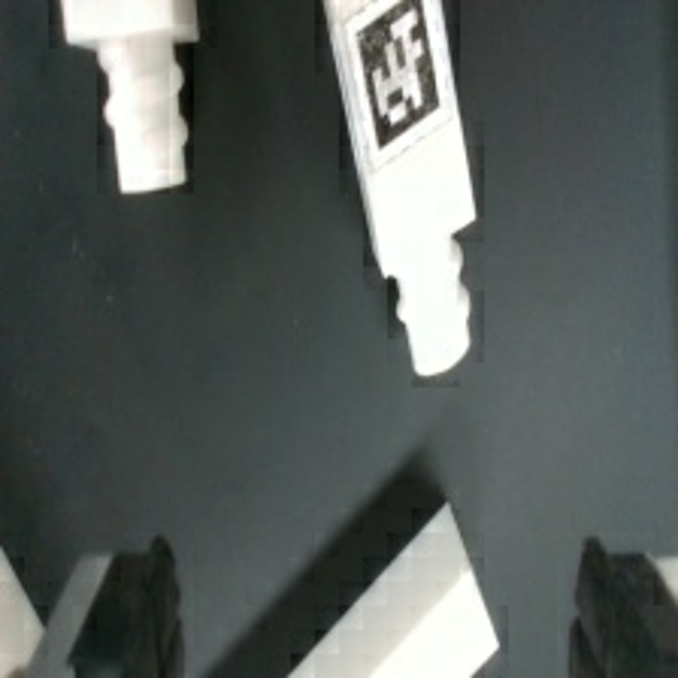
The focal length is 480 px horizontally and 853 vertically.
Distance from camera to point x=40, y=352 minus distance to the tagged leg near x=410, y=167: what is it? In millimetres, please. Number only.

32

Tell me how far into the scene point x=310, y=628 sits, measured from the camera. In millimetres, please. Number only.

198

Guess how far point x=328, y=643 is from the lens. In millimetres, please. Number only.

191

